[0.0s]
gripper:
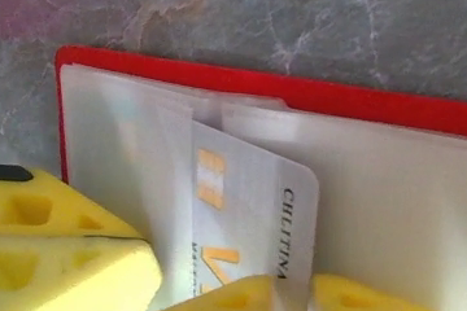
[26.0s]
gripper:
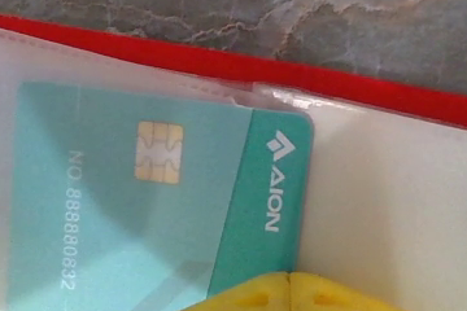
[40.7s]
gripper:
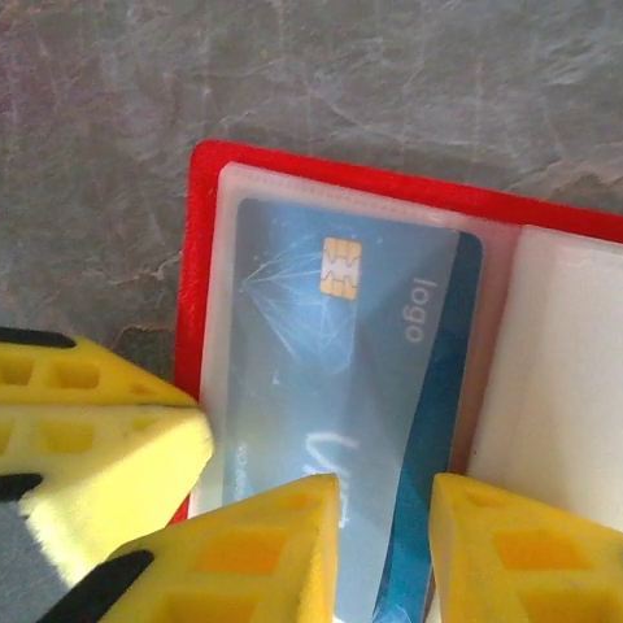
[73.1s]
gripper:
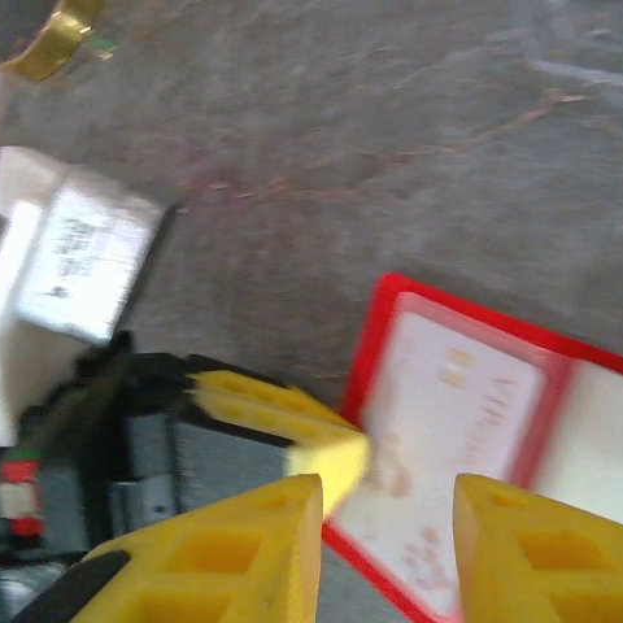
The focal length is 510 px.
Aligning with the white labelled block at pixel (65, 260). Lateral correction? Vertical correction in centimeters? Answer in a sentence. To aim the arm at the white labelled block at pixel (65, 260), jog it 7.9 centimeters to the left and 2.9 centimeters up.
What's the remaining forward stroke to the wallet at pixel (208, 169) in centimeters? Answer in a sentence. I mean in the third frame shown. In the gripper's forward direction, the gap from the tips to the wallet at pixel (208, 169) measures 4.8 centimeters.
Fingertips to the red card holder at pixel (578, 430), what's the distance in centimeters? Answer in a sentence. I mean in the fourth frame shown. Distance from the claw tips to the red card holder at pixel (578, 430) is estimated at 7.3 centimeters.
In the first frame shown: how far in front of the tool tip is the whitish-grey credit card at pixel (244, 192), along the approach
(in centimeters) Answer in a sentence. The approach depth from the fingertips to the whitish-grey credit card at pixel (244, 192) is about 1.5 centimeters.
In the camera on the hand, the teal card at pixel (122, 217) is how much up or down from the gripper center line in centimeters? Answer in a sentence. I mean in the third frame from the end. Viewed through the wrist-mounted camera, the teal card at pixel (122, 217) is displaced vertically from the gripper's boresight by 1.4 centimeters up.
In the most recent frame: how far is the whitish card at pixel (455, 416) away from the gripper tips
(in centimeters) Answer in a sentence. The straight-line distance between the gripper tips and the whitish card at pixel (455, 416) is 7.4 centimeters.
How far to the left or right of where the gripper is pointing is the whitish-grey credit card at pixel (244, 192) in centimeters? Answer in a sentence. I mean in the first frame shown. The left/right displacement of the whitish-grey credit card at pixel (244, 192) relative to the tool tip is 1.0 centimeters to the left.
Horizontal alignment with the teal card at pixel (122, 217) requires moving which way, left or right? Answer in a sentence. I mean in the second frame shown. To grasp the teal card at pixel (122, 217), the jaws have to slide left.
